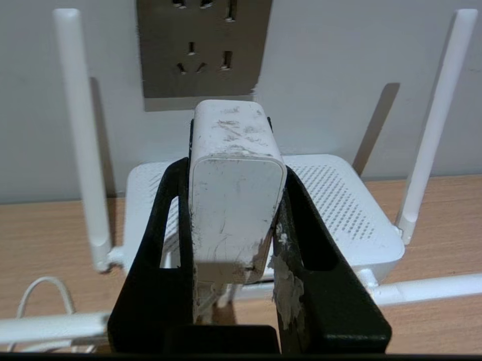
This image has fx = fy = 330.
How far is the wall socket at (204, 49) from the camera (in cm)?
23.9
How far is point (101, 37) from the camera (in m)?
0.226
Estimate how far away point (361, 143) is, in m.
0.322
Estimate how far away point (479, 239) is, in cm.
27.2
